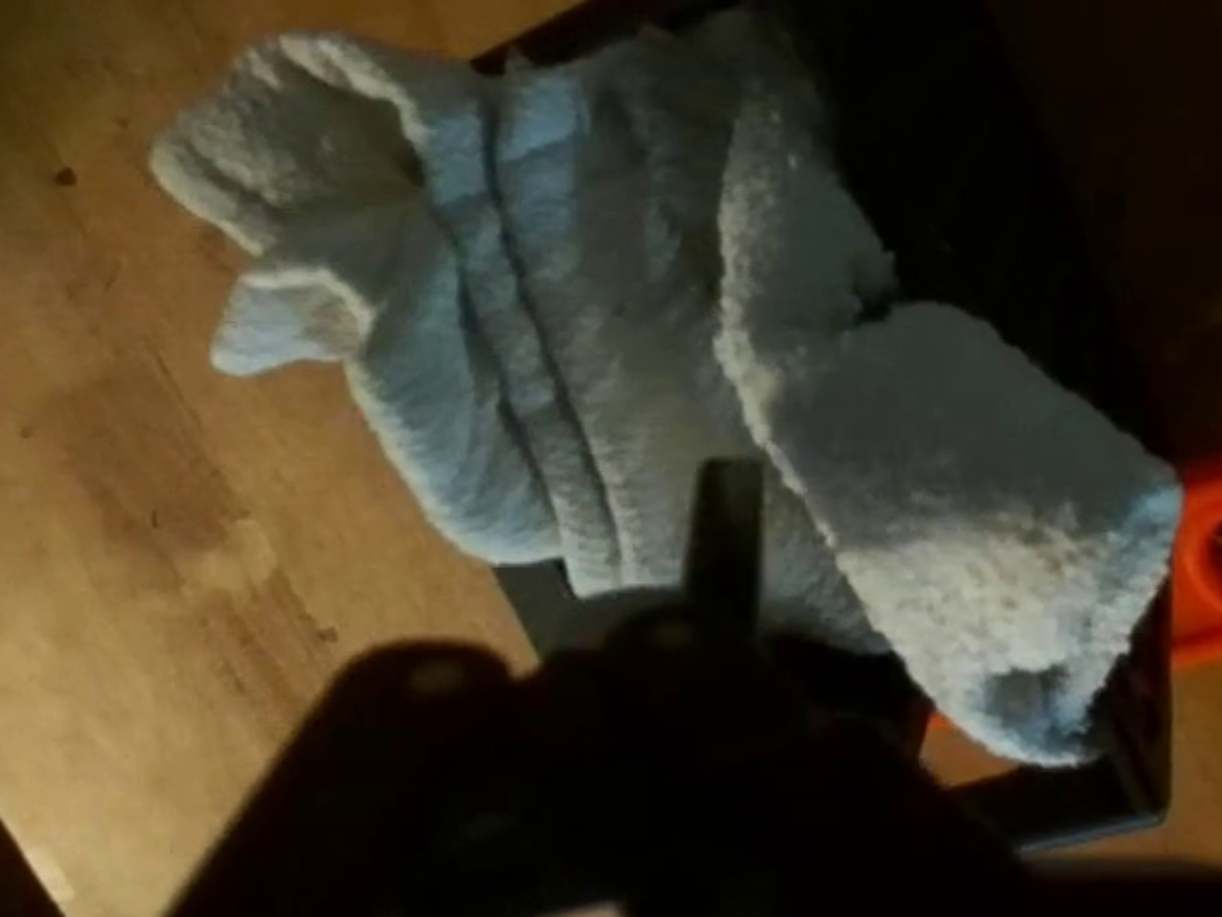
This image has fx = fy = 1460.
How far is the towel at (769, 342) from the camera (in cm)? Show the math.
Actual size ≈ 12.6 cm
Edge pixels: (177, 119), (1178, 496)
Size in pixels = √((1178 − 177)² + (496 − 119)²) = 1070 px
Depth = focal length × actual size / size in pixels = 1460 × 12.6 / 1070 = 17.2 cm
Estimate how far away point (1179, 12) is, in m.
0.292
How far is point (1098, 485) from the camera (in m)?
0.145
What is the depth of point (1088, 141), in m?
0.304
